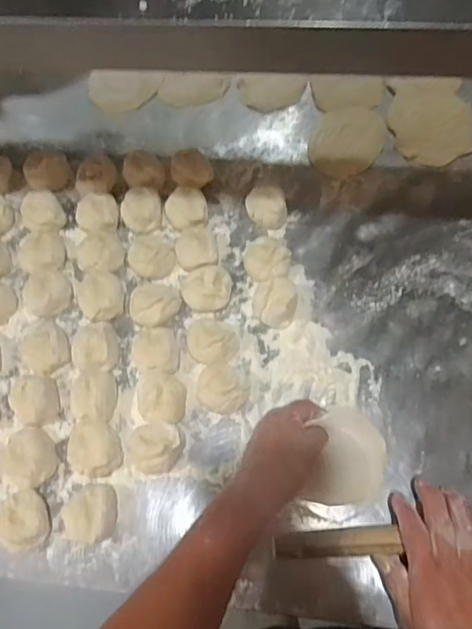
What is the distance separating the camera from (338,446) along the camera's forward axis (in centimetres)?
47.1

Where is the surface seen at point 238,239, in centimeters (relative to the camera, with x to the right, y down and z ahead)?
(0.2, -9.0, 60.3)

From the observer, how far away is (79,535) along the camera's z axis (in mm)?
462

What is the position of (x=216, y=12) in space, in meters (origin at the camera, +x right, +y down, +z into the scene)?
(-0.013, -0.199, 0.331)

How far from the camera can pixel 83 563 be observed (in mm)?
479

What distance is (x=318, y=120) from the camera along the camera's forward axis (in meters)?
0.650

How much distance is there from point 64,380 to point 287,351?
24.4cm

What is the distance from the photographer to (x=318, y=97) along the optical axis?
666mm

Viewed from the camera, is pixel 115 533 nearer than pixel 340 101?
Yes

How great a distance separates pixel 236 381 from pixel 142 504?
153 millimetres

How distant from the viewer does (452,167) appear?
619 millimetres

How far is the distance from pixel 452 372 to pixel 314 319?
0.516 feet

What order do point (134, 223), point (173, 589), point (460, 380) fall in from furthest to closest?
1. point (134, 223)
2. point (460, 380)
3. point (173, 589)

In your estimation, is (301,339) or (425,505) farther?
(301,339)

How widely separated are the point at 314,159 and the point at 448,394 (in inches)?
12.75

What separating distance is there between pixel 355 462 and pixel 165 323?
9.58 inches

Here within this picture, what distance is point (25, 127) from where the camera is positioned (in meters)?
0.665

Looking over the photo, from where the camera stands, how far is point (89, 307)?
55.4 centimetres

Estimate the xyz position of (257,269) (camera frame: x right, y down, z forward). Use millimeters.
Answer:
(24, -50, 563)

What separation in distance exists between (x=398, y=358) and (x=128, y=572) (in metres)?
0.348

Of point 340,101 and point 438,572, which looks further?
point 340,101

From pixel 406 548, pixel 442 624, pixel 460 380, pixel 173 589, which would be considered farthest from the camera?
pixel 460 380

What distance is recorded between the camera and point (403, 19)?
319 mm
